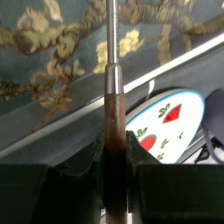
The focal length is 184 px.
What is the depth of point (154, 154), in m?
0.29
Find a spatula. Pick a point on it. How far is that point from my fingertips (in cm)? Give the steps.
Where the fingertips would meet: pixel (118, 134), depth ~ 14.9 cm
Spatula: pixel (114, 117), depth ~ 10.1 cm
Ahead = object depth - fingertip depth = 10.1 - 14.9 = -4.8 cm
Right of the fingertips ~ 0.0 cm
Down from the fingertips ~ -1.5 cm
Distance = sqrt(ahead**2 + right**2 + down**2) = sqrt((-4.8)**2 + 0.0**2 + (-1.5)**2) = 5.0 cm
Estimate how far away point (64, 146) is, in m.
0.16
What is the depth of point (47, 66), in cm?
11.0
